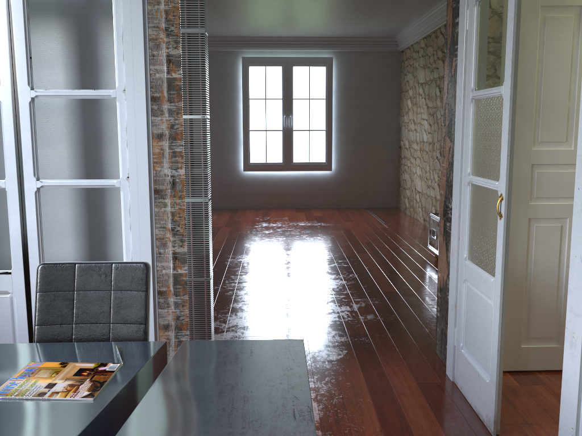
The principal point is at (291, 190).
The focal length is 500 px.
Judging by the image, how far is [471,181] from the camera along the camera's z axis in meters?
2.60

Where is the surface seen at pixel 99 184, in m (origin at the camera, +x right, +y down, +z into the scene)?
(-0.93, -0.02, 2.45)

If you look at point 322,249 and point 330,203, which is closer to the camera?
point 322,249

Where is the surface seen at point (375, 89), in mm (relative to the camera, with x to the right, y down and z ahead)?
(1497, -1785, 8928)

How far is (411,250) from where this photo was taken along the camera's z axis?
5963 mm

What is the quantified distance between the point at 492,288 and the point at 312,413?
1317 mm

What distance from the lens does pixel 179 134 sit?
2.42 m

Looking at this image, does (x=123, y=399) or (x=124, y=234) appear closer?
(x=123, y=399)

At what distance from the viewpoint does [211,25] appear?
7651mm

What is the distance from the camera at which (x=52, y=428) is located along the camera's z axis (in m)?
1.30

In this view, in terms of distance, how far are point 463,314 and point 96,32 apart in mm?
2496

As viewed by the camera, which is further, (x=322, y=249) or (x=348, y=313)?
(x=322, y=249)

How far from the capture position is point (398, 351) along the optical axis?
10.6 feet

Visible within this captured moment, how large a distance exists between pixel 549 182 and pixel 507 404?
1223 millimetres

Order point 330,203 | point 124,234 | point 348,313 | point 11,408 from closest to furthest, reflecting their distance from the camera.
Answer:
point 11,408 < point 124,234 < point 348,313 < point 330,203

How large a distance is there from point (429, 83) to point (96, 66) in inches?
219

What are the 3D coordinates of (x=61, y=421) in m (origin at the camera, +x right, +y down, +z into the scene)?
(-0.61, 0.61, 1.33)

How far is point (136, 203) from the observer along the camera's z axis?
8.04 ft

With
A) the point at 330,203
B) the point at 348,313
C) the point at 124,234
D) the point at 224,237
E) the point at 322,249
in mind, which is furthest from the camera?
the point at 330,203

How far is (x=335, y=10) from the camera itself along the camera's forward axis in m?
6.72

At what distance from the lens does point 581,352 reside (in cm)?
164

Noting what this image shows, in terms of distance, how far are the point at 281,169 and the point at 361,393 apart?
6.40 metres

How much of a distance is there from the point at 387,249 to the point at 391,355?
113 inches
